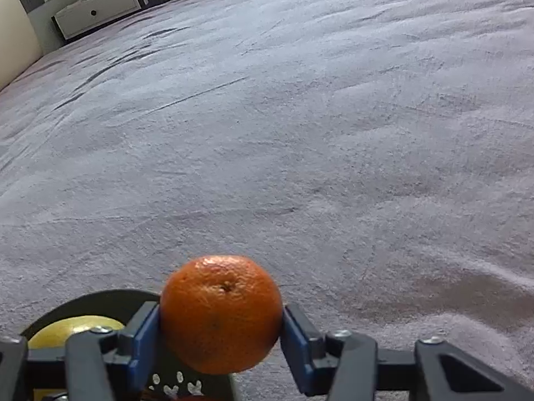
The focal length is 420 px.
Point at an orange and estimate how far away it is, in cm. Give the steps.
Position in the image: (220, 303)
Opposite edges: (160, 315), (282, 315)
Apparent size = 282 − 160 = 122 px
True size ≈ 4.0 cm
Distance from the camera = focal length × true size ÷ apparent size = 420 × 4.0 ÷ 122 = 13.8 cm
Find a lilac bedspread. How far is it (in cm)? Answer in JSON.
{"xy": [437, 137], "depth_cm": 36.6}
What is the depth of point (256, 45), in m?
0.731
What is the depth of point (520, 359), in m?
0.193
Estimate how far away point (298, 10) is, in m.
0.821
